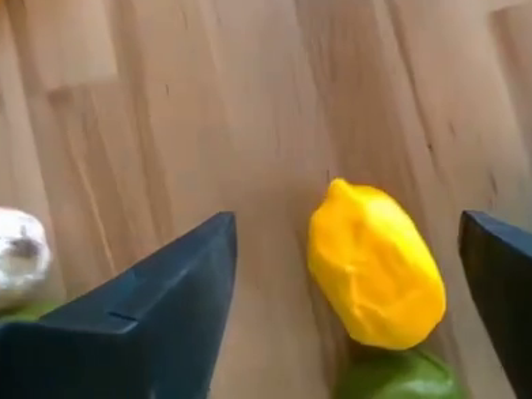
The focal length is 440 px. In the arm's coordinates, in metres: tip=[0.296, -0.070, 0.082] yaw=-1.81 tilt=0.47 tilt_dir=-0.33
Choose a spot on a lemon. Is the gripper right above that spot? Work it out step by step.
Lemon: at (374, 266)
Going straight down, the gripper lands at: (335, 221)
Error right in the image ≈ 0.014 m
Error up in the image ≈ -0.016 m
Image right, in the arm's axes = (cos(yaw), sin(yaw)) = (cos(-1.81), sin(-1.81)) = (-0.237, -0.972)
Image up, in the arm's axes = (-sin(yaw), cos(yaw)) = (0.972, -0.237)
Move = error right · image right + error up · image up = 0.014 · (-0.237, -0.972) + (-0.016) · (0.972, -0.237) = (-0.019, -0.010) m
New position = tip + move = (0.296, -0.070) + (-0.019, -0.010) = (0.277, -0.080) m
Distance to move = √((-0.019)² + (-0.010)²) = 0.021 m
Lined up (within 0.02 m)? 0.021 ≥ 0.02, so no
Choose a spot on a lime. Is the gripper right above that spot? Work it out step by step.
Lime: at (402, 377)
Going straight down, the gripper lands at: (335, 221)
Error right in the image ≈ 0.027 m
Error up in the image ≈ -0.060 m
Image right, in the arm's axes = (cos(yaw), sin(yaw)) = (cos(-1.81), sin(-1.81)) = (-0.237, -0.972)
Image up, in the arm's axes = (-sin(yaw), cos(yaw)) = (0.972, -0.237)
Move = error right · image right + error up · image up = 0.027 · (-0.237, -0.972) + (-0.060) · (0.972, -0.237) = (-0.065, -0.012) m
New position = tip + move = (0.296, -0.070) + (-0.065, -0.012) = (0.231, -0.082) m
Distance to move = √((-0.065)² + (-0.012)²) = 0.066 m
Lined up (within 0.02 m)? 0.066 ≥ 0.02, so no
